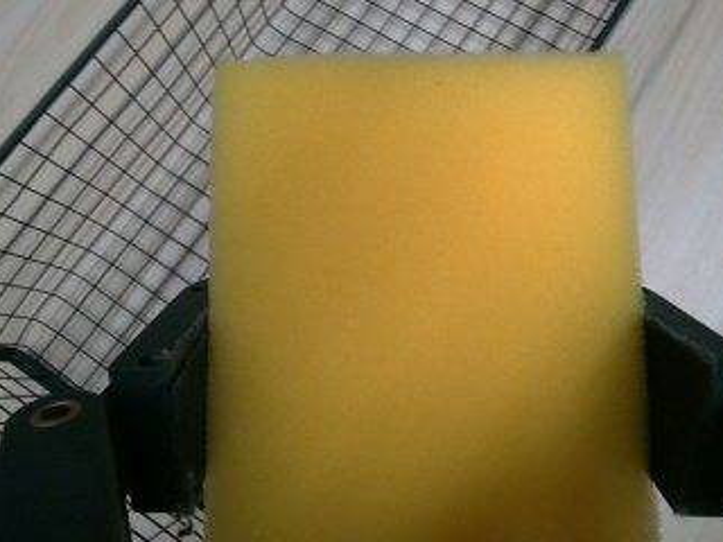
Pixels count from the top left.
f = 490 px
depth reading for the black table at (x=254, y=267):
No black table in this image.
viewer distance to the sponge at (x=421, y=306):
7cm.
